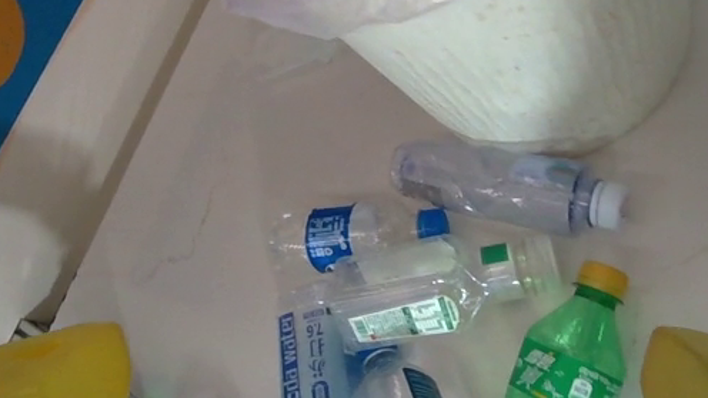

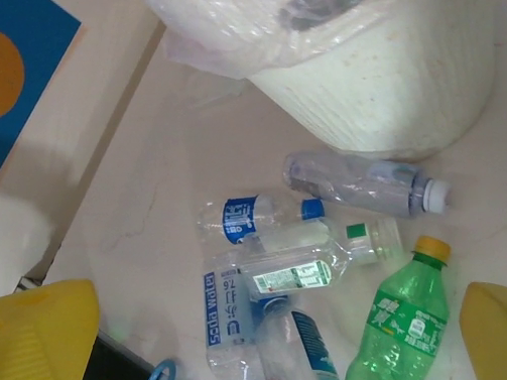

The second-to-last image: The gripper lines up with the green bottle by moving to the right.
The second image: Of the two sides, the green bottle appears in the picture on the right.
